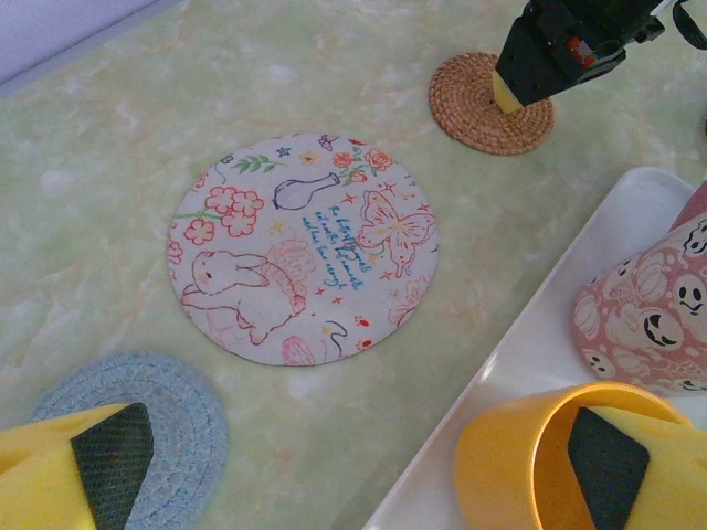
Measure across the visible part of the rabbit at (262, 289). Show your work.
Physical span ≈ 7.4 cm
Edge pixels: (192, 274), (305, 299)
Span in the image = √((305 - 192)² + (299 - 274)²) = 116 px
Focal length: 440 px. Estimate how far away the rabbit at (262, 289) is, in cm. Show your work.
Distance = focal length × physical span / span in the image = 440 × 7.4 / 116 = 28.1 cm
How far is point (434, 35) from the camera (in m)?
0.390
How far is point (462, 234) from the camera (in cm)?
31.2
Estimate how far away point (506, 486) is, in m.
0.170
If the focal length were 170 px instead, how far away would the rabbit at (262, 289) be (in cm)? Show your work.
Distance = focal length × physical span / span in the image = 170 × 7.4 / 116 = 10.8 cm
